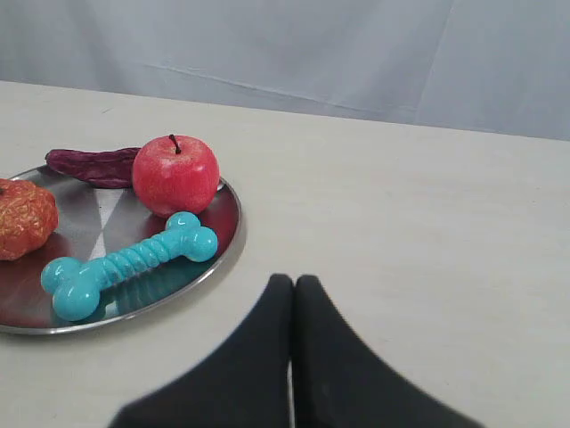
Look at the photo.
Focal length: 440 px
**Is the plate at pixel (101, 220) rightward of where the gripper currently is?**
No.

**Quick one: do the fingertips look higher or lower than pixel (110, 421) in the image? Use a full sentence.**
In the image, the fingertips appear higher than pixel (110, 421).

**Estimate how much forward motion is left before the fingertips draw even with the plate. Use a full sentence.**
Moving straight along its axis, the tool tip reaches the level of the plate after 0.31 meters.

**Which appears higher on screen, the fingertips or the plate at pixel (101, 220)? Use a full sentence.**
In the photo, the plate at pixel (101, 220) appears higher than the fingertips.

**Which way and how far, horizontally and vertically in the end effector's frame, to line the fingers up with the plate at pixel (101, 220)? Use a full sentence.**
The sideways and vertical offset from the gripper's axis to the plate at pixel (101, 220) is 0.18 meters to the left and 0.11 meters down.

